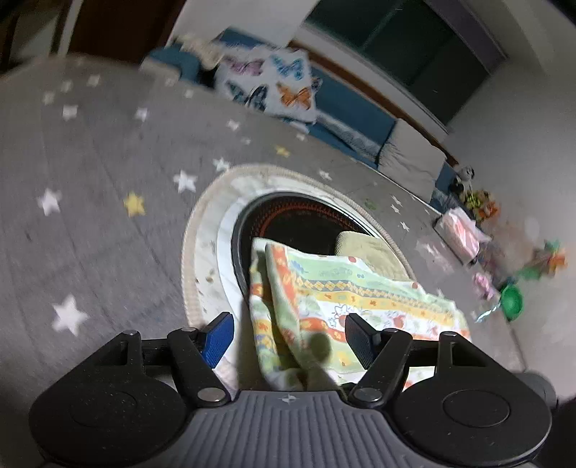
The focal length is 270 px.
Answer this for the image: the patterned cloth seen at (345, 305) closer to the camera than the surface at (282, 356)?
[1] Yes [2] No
2
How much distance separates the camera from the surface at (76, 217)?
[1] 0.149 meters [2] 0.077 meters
1
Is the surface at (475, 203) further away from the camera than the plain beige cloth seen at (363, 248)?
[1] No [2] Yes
2
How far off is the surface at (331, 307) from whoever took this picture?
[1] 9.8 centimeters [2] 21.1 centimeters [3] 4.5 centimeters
2
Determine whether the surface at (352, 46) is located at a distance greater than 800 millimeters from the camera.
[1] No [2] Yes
2
